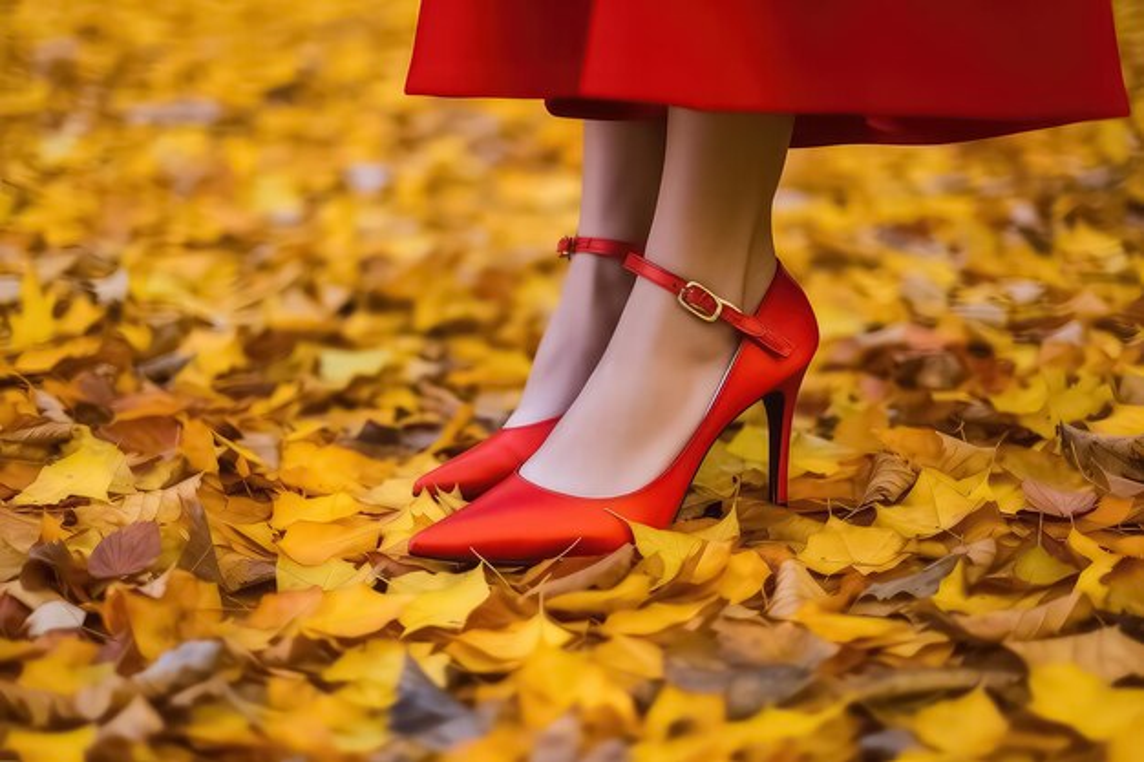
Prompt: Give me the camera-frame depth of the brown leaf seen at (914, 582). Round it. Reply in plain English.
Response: The depth is 36 in.

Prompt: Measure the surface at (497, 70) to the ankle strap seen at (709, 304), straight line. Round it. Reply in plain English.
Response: About 8 in.

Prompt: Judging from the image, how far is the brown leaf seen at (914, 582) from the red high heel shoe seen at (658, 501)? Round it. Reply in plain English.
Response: Approximately 6 in.

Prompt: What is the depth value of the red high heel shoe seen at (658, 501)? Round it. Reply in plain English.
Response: Roughly 39 in from the viewpoint.

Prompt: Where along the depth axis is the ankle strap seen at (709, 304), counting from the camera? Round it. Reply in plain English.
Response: It's about 39 in away.

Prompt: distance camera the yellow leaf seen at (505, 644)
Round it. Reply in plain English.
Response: That's 34 in.

